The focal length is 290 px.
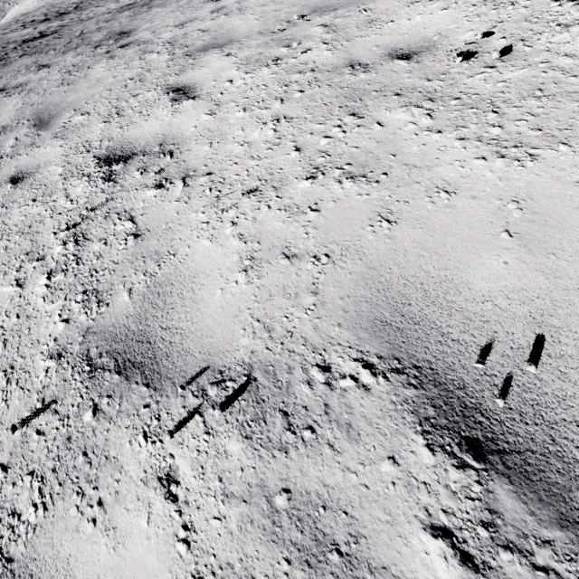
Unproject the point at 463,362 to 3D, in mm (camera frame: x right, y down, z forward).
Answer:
(724, 303, 1204)

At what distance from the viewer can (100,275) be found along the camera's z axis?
6.77 feet

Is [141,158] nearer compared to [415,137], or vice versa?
[415,137]

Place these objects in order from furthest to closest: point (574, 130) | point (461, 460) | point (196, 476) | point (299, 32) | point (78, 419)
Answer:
point (299, 32) → point (574, 130) → point (78, 419) → point (196, 476) → point (461, 460)

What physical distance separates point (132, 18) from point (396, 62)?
9.04 metres

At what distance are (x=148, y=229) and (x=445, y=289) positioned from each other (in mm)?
2014

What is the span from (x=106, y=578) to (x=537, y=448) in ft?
5.64

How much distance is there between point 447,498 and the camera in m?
1.01

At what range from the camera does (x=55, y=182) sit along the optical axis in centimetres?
295

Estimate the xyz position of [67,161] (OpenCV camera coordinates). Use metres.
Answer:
(-2.38, -1.37, 3.11)

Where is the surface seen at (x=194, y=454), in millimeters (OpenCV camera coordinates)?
(-425, 742, 1302)

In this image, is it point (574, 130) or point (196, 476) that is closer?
point (196, 476)

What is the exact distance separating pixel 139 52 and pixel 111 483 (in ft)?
20.3

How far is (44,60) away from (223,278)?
29.9ft

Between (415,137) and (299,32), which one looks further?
(299,32)

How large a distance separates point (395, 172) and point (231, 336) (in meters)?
1.41

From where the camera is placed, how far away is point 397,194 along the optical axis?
1.72 metres

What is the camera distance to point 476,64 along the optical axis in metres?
2.15

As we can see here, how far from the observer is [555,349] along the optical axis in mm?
1153

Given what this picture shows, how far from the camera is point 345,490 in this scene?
43.0 inches

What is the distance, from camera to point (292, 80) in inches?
105

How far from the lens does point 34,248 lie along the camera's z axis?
2.46 m

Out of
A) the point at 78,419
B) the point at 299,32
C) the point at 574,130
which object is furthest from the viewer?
the point at 299,32
